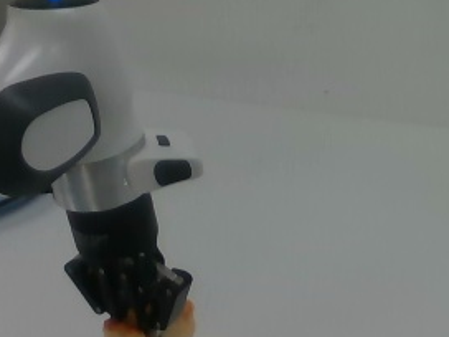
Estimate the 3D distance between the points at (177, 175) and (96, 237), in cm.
8.8
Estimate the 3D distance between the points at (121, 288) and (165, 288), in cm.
5.6
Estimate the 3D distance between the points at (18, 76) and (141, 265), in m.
0.228
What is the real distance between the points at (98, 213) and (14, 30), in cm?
18.2
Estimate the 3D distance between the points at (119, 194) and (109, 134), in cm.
5.4
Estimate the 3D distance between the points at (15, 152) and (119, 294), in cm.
25.0
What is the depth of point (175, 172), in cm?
86.7
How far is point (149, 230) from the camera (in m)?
0.893
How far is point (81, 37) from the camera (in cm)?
78.2
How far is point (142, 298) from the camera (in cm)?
92.9
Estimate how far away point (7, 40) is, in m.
0.764
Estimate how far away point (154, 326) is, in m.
0.944
